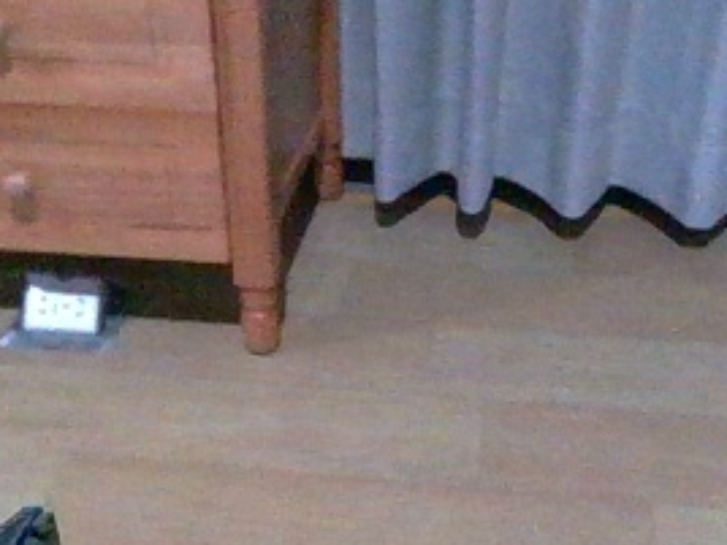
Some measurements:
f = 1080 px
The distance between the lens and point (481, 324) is 44.5 inches.
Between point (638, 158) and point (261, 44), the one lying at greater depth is point (638, 158).
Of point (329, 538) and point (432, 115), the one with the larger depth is point (432, 115).
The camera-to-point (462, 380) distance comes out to 41.2 inches.
